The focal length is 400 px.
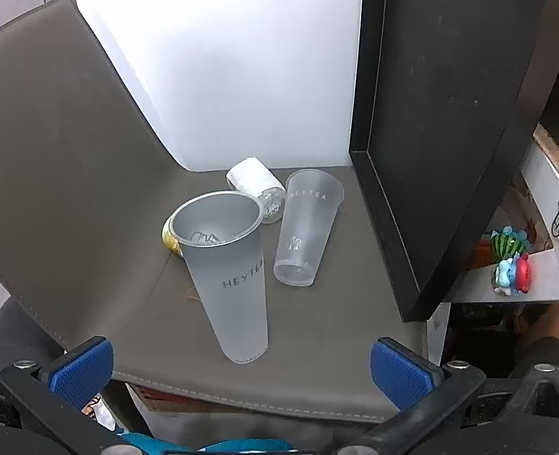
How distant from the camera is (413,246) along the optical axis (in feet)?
1.507

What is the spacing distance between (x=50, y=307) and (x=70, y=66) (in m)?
0.361

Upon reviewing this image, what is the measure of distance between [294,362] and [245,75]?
1.449ft

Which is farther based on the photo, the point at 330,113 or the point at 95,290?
the point at 330,113

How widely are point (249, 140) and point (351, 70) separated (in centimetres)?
22.8

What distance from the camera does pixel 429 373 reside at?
9.4 centimetres

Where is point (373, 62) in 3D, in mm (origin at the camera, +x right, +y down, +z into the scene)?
(144, -245, 555)

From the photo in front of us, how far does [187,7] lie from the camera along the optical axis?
540 millimetres

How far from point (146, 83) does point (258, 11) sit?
0.244m

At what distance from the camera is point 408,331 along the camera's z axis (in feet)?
1.574

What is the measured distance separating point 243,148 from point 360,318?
38.4 cm

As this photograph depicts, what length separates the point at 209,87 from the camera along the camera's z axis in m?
0.645

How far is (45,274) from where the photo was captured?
0.461m

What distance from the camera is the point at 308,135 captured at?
2.247 feet

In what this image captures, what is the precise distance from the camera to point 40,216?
0.462 metres

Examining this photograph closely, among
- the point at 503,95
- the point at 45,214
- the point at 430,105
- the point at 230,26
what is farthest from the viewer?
the point at 230,26

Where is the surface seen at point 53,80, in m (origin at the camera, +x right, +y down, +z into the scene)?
(-0.319, -0.219, 0.486)

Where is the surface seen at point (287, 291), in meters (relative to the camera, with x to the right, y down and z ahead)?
(0.011, 0.085, 0.538)

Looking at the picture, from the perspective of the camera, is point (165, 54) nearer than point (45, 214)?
No

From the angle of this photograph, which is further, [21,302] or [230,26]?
[230,26]

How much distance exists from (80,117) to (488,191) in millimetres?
543

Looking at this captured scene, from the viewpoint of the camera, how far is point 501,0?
21.0 cm

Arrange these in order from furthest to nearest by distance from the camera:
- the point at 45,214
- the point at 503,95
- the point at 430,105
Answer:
the point at 45,214, the point at 430,105, the point at 503,95
